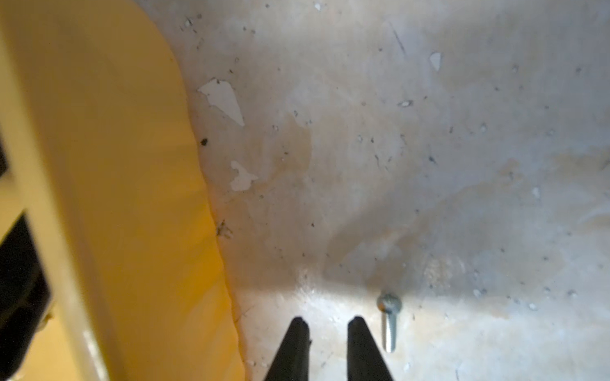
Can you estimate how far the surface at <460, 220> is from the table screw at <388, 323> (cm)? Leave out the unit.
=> 4.9
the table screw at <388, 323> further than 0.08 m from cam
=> yes
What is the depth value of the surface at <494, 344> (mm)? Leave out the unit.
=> 111
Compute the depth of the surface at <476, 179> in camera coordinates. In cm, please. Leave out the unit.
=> 9.7
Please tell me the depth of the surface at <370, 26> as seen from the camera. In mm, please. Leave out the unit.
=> 91
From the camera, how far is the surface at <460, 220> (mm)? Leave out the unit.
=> 102
